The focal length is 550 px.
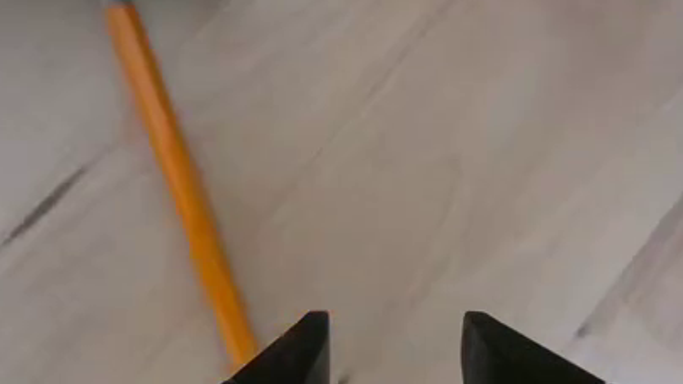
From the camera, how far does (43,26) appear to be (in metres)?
0.133

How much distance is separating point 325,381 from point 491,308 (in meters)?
0.089

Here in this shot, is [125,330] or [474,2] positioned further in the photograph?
[474,2]

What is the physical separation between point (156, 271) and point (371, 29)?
8.6cm

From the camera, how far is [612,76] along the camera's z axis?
17.1 centimetres

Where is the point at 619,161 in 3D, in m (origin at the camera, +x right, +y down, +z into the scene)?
(0.086, -0.009, 0.172)

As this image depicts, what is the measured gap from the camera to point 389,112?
154 mm

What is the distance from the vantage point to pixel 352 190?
0.499ft

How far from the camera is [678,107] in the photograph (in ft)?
0.580

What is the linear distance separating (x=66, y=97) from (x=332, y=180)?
0.229ft

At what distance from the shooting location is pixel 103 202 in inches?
5.38

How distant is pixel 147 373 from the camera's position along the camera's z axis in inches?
5.49

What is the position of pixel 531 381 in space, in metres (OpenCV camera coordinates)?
(0.026, 0.026, 0.073)

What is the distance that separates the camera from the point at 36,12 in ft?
0.435

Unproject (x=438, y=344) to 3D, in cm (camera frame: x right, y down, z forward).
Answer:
(2.9, 4.5, 15.9)

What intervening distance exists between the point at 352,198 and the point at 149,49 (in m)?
0.064

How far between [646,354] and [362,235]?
0.346 ft

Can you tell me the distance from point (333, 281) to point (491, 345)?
7.0 centimetres

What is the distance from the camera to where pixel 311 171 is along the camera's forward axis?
0.149 metres

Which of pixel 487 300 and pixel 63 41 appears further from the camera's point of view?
pixel 487 300
